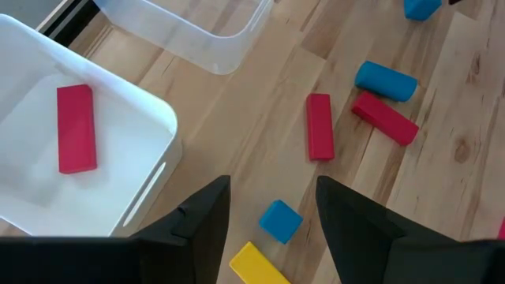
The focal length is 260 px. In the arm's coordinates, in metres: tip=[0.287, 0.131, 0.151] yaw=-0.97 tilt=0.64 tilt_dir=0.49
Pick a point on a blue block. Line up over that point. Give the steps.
Blue block: pixel (281, 220)
Spot straight below the gripper: (252, 207)
Error right in the image ≈ 0.025 m
Error up in the image ≈ -0.013 m
Image right, in the arm's axes = (cos(yaw), sin(yaw)) = (cos(-0.97), sin(-0.97)) = (0.565, -0.825)
Image up, in the arm's axes = (-sin(yaw), cos(yaw)) = (0.825, 0.565)
Move = error right * image right + error up * image up = 0.025 * (0.565, -0.825) + (-0.013) * (0.825, 0.565) = (0.003, -0.028) m
New position = tip + move = (0.287, 0.131) + (0.003, -0.028) = (0.290, 0.103) m
Length of the move = sqrt(0.003^2 + (-0.028)^2) = 0.028 m
Lined up before moving (within 0.02 m)? 0.028 >= 0.02, so no
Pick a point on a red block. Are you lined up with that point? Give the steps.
Red block: pixel (76, 123)
Spot straight below the gripper: (252, 207)
Error right in the image ≈ -0.182 m
Error up in the image ≈ 0.082 m
Image right, in the arm's axes = (cos(yaw), sin(yaw)) = (cos(-0.97), sin(-0.97)) = (0.565, -0.825)
Image up, in the arm's axes = (-sin(yaw), cos(yaw)) = (0.825, 0.565)
Move = error right * image right + error up * image up = -0.182 * (0.565, -0.825) + 0.082 * (0.825, 0.565) = (-0.035, 0.196) m
New position = tip + move = (0.287, 0.131) + (-0.035, 0.196) = (0.252, 0.327) m
Length of the move = sqrt((-0.035)^2 + 0.196^2) = 0.199 m
Lined up (within 0.02 m)? 0.199 >= 0.02, so no
